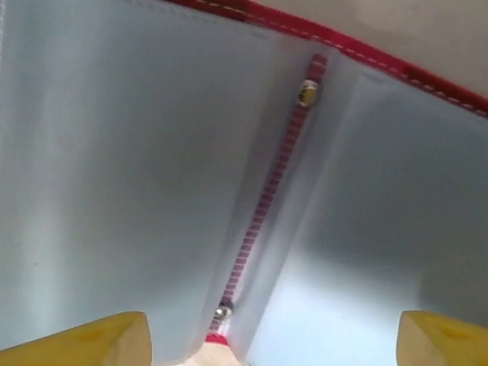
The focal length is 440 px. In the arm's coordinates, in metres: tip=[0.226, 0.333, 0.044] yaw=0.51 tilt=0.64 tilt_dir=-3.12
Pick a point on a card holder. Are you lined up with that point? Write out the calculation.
Card holder: at (281, 172)
Going straight down, the gripper lands at: (319, 295)
Gap right in the image ≈ -0.011 m
Gap up in the image ≈ 0.030 m
Image right, in the arm's axes = (cos(yaw), sin(yaw)) = (cos(0.51), sin(0.51)) = (0.873, 0.488)
Image up, in the arm's axes = (-sin(yaw), cos(yaw)) = (-0.488, 0.873)
Move = gap right · image right + gap up · image up = -0.011 · (0.873, 0.488) + 0.030 · (-0.488, 0.873) = (-0.024, 0.021) m
New position = tip + move = (0.226, 0.333) + (-0.024, 0.021) = (0.202, 0.354) m
Distance to move = √((-0.024)² + 0.021²) = 0.032 m
Lined up (within 0.02 m)? 0.032 ≥ 0.02, so no
